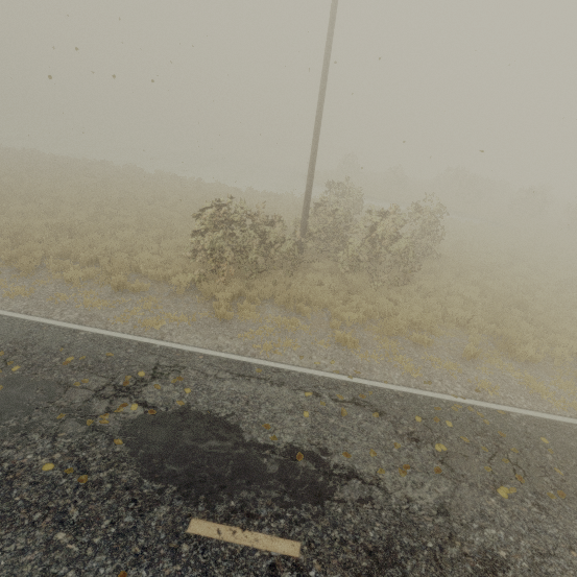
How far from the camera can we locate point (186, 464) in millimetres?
5389

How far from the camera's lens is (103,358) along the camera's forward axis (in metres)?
7.41

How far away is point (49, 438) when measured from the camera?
5570 millimetres

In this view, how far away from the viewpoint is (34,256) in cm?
1069

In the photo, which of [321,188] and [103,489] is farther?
[321,188]

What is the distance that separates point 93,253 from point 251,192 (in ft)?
45.5

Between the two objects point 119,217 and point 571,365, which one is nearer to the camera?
point 571,365

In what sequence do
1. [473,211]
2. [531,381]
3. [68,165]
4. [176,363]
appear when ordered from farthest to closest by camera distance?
[473,211] > [68,165] > [531,381] > [176,363]

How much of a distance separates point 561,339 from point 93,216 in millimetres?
18592

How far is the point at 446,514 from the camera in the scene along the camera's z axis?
5047 millimetres

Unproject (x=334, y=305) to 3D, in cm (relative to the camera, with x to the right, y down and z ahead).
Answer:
(151, 52, 1078)

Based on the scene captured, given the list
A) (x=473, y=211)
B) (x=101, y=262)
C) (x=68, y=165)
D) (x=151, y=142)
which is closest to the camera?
(x=101, y=262)

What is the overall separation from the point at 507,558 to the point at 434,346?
17.7 ft

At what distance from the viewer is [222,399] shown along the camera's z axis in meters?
6.69

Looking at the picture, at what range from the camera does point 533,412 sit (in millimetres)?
7294

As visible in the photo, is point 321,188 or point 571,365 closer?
point 571,365

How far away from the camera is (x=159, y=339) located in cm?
832

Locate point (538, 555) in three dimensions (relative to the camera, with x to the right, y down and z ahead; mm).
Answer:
(3518, 3736, 4659)

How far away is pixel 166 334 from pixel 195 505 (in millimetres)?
4619
